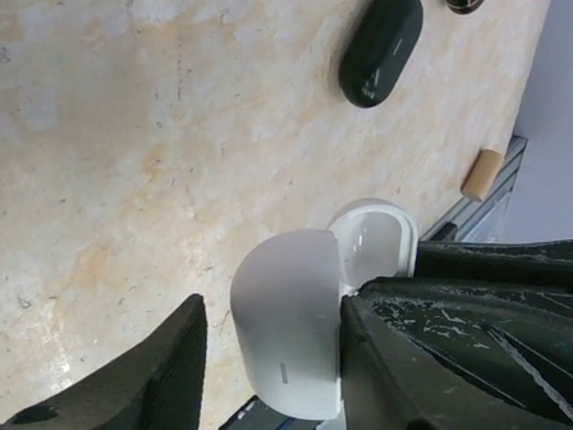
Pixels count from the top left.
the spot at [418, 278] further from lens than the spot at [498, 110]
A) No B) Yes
A
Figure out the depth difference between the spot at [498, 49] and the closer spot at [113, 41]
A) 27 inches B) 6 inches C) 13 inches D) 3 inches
C
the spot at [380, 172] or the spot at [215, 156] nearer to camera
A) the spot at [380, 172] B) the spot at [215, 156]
B
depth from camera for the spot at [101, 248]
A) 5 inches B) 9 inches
B
